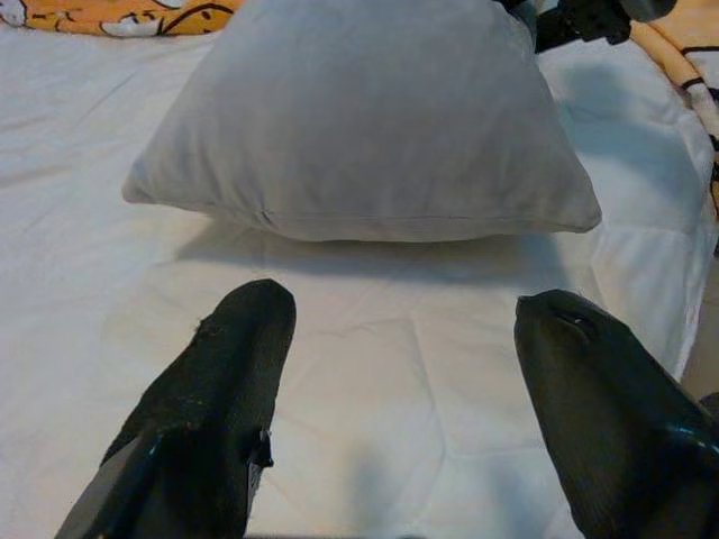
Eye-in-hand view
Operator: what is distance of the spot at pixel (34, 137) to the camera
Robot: That's 48.5 centimetres.
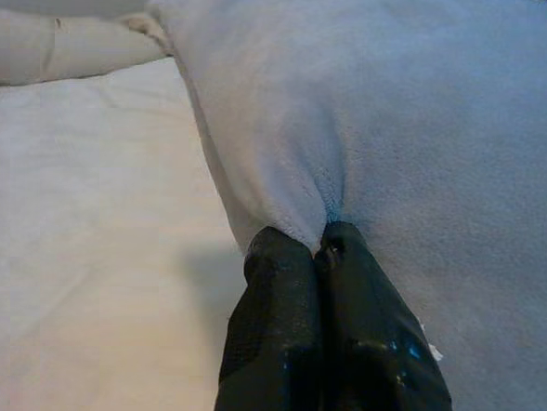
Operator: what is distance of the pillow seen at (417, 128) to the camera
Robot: That's 10.6 centimetres.
